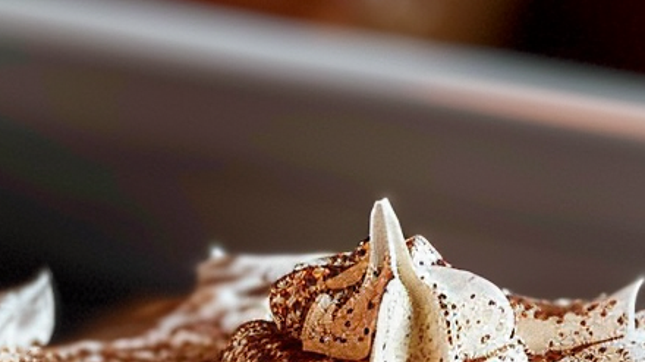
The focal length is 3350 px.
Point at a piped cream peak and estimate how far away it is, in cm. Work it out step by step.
Location: (406, 314)
Edges: (311, 304), (515, 326)
Size in pixels = √((515 − 311)² + (326 − 304)²) = 205 px
Physical size ≈ 1.6 cm
Distance = focal length × physical size / size in pixels = 3350 × 1.6 / 205 = 26.1 cm
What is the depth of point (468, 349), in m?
0.273
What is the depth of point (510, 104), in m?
0.392
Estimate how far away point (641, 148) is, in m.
0.386
